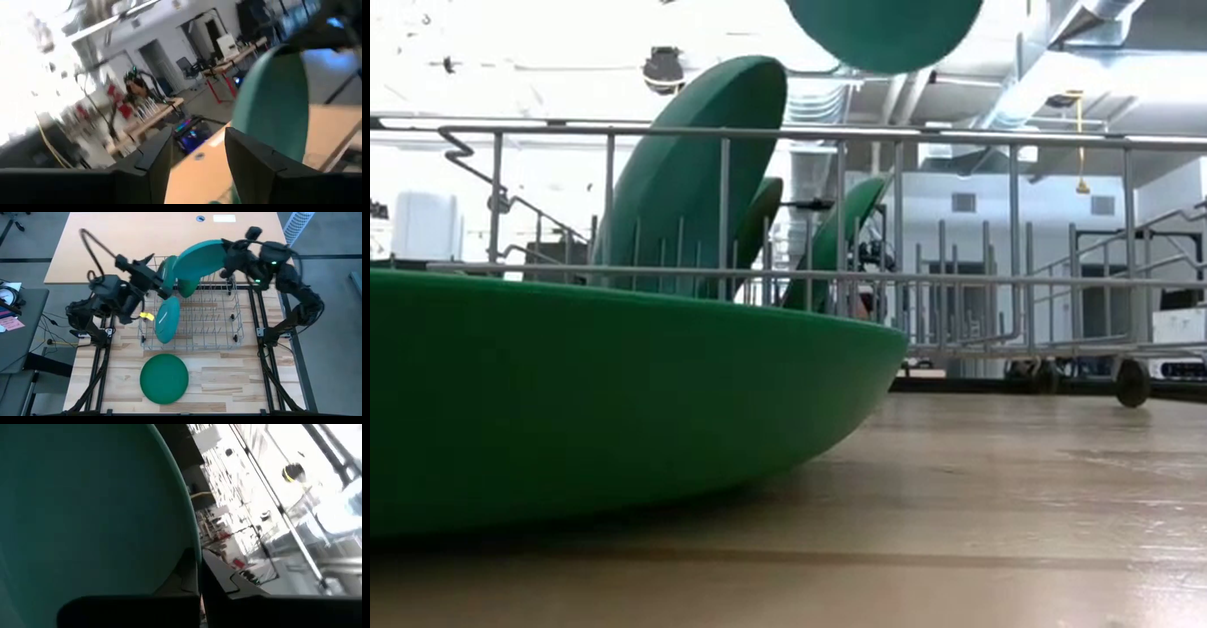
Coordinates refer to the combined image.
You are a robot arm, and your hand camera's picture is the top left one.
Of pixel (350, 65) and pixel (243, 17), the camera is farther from pixel (243, 17).
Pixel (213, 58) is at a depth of 3.6m.
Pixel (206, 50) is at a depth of 3.8m.
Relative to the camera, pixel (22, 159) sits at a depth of 2.1m.
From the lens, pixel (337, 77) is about 2.5m away.
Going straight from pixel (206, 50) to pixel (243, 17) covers 1.0m.
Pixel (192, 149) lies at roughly 2.4m from the camera.
